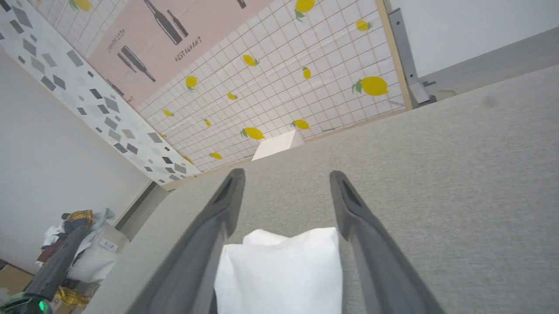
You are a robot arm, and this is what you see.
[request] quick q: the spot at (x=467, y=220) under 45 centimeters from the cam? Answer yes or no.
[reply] yes
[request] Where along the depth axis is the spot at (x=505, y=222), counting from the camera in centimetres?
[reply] ~17.0 centimeters
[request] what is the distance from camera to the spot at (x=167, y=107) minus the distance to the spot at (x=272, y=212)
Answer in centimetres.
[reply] ~81.2 centimeters
